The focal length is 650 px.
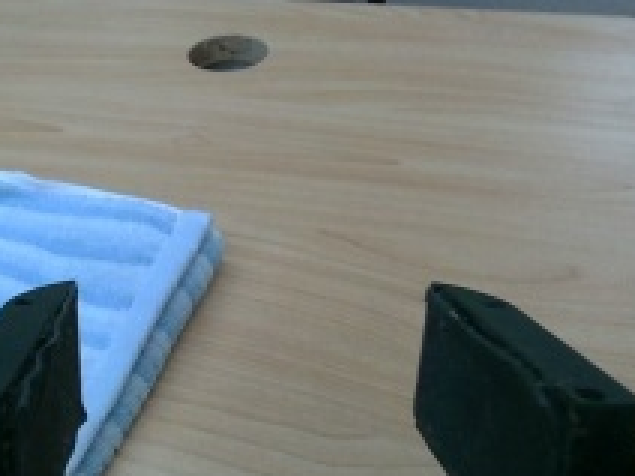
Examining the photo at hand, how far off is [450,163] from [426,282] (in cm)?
8.2

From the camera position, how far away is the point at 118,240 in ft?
0.78

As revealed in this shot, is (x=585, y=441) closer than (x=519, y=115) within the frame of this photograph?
Yes

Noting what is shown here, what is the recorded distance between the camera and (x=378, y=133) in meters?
0.34

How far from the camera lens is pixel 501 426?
82 millimetres

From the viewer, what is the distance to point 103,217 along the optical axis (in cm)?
24.6

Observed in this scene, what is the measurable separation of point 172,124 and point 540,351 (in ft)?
0.95

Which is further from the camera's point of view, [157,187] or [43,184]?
[157,187]

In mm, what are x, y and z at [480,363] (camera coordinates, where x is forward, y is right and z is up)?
(87, 20, -16)

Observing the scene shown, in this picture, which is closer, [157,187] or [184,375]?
[184,375]

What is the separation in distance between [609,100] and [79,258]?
278 millimetres

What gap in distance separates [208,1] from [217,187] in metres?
0.22

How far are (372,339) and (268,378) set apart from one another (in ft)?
0.13

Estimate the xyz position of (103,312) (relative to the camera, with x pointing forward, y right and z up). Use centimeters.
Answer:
(21.7, -7.4, -2.6)

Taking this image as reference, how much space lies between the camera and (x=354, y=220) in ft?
0.94

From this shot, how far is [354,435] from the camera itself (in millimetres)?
205

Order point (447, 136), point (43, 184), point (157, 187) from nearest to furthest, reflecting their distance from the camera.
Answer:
1. point (43, 184)
2. point (157, 187)
3. point (447, 136)

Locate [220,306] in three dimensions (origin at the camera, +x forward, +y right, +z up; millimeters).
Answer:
(244, -37, -26)

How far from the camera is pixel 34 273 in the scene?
0.23 meters

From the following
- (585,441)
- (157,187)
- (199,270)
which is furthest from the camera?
(157,187)

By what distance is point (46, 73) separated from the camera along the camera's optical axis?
0.39 metres

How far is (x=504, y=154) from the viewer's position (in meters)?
0.33

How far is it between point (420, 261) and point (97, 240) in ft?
0.41
